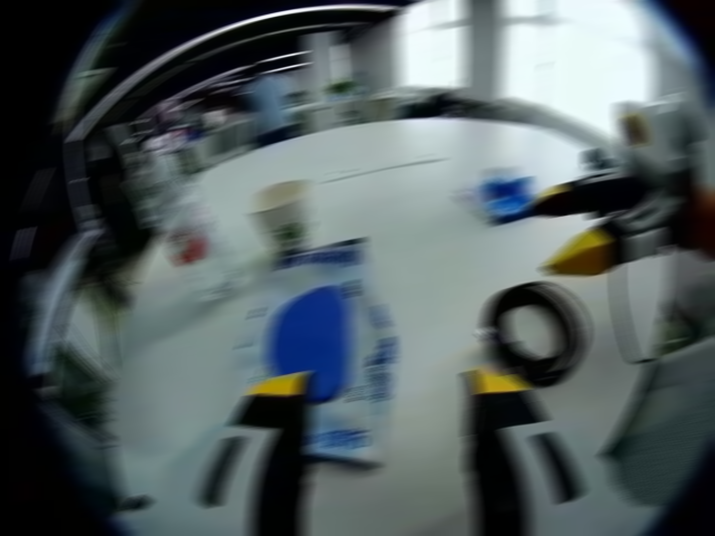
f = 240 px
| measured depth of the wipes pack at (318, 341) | 0.19 m. |
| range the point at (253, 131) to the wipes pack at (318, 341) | 2.67 m. |
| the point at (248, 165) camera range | 0.62 m. |
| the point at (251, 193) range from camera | 0.44 m. |
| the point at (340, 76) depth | 4.00 m. |
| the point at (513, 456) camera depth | 0.05 m. |
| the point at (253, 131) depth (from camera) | 1.90 m. |
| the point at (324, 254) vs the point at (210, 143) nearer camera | The point at (324, 254). |
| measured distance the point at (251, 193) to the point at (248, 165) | 0.28 m. |
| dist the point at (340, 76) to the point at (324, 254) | 6.00 m. |
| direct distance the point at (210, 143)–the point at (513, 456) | 2.64 m. |
